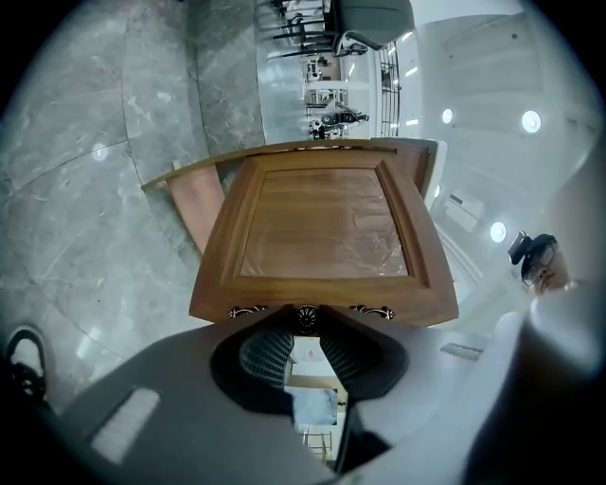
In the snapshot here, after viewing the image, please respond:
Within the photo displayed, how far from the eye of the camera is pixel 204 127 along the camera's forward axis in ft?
1.573

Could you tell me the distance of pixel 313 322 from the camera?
0.098 meters

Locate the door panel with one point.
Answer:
(322, 222)

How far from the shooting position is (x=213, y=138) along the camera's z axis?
52.6cm

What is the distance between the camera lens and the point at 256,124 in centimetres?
53.2

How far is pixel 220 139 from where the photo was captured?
1.762 feet

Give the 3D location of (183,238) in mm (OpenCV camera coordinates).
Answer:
(-461, -7, 436)

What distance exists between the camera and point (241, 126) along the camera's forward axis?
1.714ft

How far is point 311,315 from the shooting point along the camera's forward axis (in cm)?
9.8

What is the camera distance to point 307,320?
0.098 m
